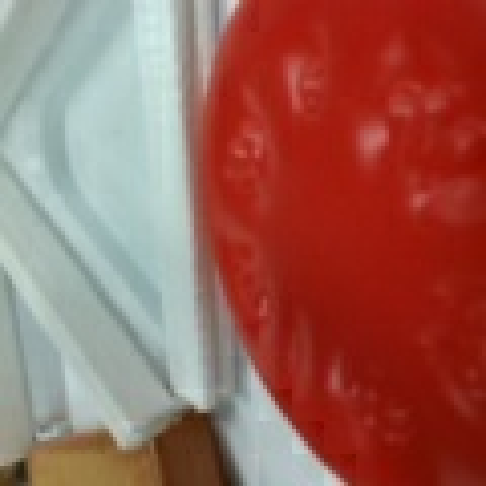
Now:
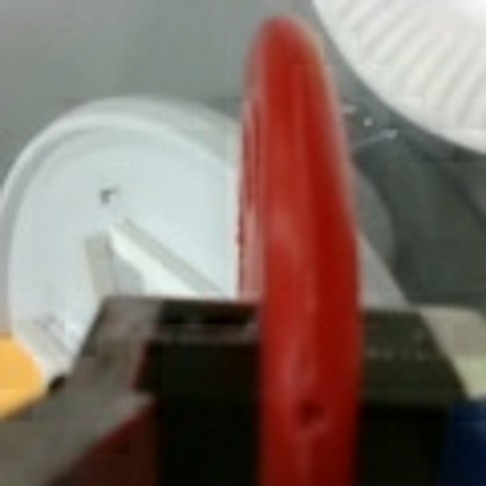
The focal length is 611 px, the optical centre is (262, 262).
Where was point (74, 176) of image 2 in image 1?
out of view
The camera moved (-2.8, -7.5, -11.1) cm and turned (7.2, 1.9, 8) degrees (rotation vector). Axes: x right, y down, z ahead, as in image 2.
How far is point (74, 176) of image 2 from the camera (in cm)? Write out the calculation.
In image 1: out of view, so can't triangulate
Depth by eye ≈ 25.6 cm
